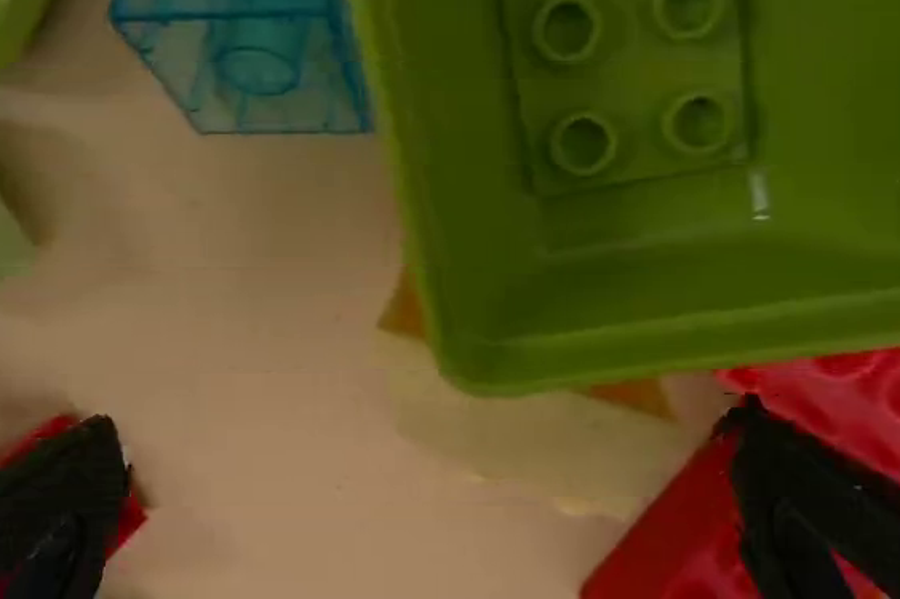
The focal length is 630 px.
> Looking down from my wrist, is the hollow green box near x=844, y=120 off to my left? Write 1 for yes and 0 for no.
0
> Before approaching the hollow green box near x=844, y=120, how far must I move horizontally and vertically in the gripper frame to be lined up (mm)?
The gripper should go 53 mm right and 49 mm up.
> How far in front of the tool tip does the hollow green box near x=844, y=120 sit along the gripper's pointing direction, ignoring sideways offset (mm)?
Still 7 mm.
